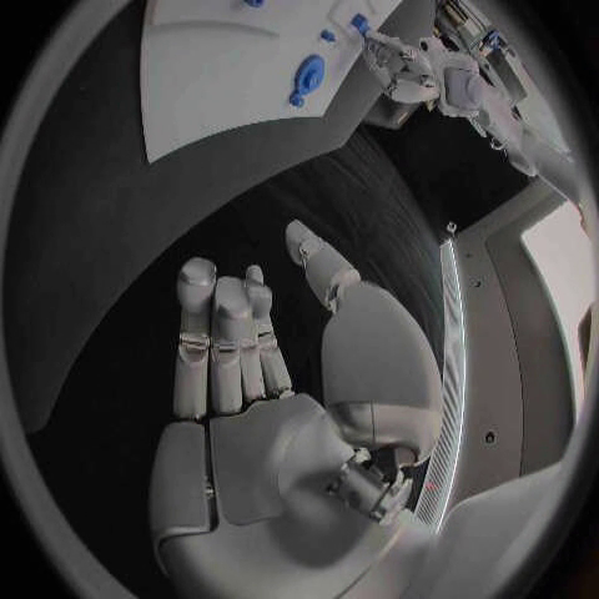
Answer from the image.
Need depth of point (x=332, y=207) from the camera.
1107 millimeters.
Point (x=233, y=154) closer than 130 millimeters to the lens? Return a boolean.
False
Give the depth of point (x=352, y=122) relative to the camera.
507 millimeters.
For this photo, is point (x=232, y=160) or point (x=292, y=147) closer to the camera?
Point (x=232, y=160).
